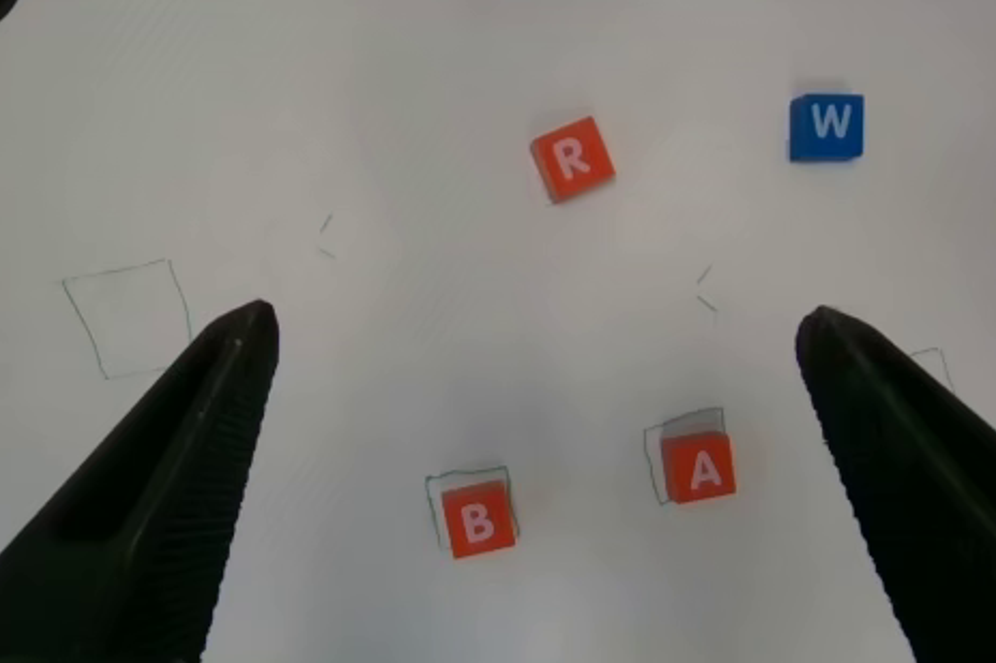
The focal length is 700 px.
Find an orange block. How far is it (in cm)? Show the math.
Pixel: (574, 168)
Edge pixels: (542, 172), (604, 147)
Apparent size = sqrt((604 - 542)^2 + (172 - 147)^2) = 67 px
Physical size: about 3.1 cm
Depth = focal length * physical size / apparent size = 700 * 3.1 / 67 = 32.4 cm
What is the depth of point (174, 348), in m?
0.321
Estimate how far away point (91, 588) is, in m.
0.067
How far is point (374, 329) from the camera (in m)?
0.329
